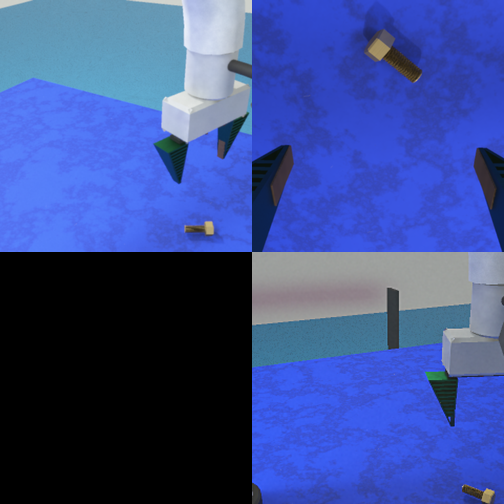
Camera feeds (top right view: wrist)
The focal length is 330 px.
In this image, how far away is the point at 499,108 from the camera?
0.26m

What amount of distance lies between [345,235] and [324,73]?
176 millimetres

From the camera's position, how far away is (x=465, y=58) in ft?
0.79

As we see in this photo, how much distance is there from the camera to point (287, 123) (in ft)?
0.89

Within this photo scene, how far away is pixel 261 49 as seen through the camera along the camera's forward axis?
0.24m

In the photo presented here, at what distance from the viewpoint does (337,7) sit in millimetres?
223

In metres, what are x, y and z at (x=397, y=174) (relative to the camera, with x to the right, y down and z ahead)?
(0.018, 0.043, 0.295)

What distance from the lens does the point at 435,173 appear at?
294 mm

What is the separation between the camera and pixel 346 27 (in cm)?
23.0

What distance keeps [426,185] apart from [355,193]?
6.6 cm

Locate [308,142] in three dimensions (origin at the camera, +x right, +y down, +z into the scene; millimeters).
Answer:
(-59, 14, 279)

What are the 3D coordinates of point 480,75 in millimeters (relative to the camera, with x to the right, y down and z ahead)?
(77, -38, 246)

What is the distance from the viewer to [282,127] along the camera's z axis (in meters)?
0.27

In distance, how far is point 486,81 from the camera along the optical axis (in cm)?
24.8
